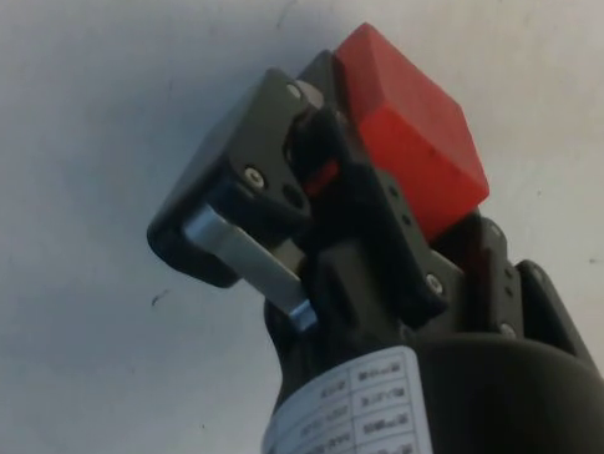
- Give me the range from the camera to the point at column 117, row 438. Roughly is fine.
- 49 cm
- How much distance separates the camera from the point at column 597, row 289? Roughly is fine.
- 41 cm
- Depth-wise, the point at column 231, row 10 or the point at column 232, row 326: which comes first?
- the point at column 231, row 10
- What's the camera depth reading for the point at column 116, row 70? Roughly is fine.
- 31 cm
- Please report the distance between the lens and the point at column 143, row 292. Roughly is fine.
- 40 cm
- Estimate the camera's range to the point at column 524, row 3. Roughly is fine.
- 30 cm
